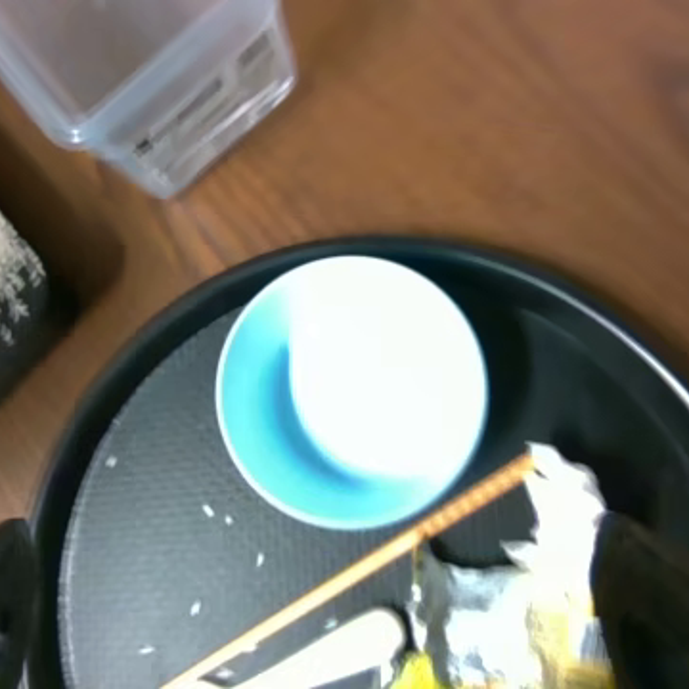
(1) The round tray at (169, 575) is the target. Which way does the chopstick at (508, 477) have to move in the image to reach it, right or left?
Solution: Left.
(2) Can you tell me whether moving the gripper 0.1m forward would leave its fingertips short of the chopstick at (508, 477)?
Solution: Yes.
